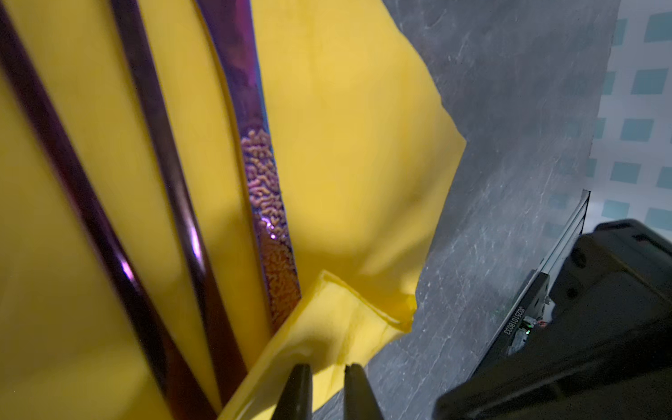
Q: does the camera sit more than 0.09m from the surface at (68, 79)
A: no
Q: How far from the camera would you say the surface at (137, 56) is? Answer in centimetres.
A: 6.1cm
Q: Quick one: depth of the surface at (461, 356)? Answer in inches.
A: 10.0in
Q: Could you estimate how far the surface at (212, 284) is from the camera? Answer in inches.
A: 3.3in
